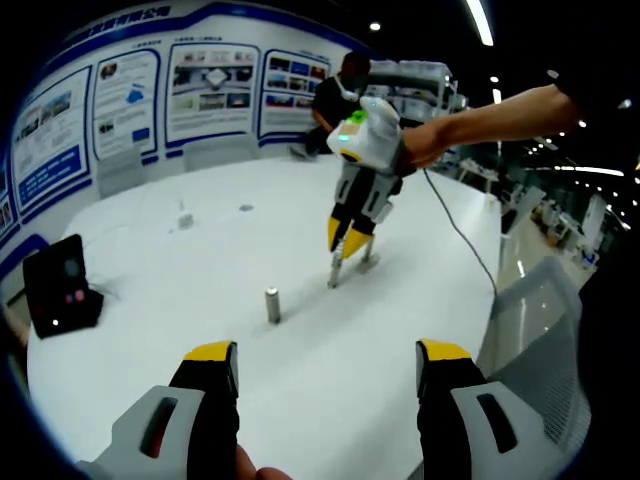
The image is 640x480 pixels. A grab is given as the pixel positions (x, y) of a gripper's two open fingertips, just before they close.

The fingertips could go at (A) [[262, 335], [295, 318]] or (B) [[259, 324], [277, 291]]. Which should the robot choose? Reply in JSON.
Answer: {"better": "B", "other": "misses"}

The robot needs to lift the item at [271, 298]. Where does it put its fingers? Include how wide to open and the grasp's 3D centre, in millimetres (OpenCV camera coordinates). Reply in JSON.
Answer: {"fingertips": [[260, 314], [284, 301]], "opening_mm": 37, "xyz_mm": [-62, 77, 248]}

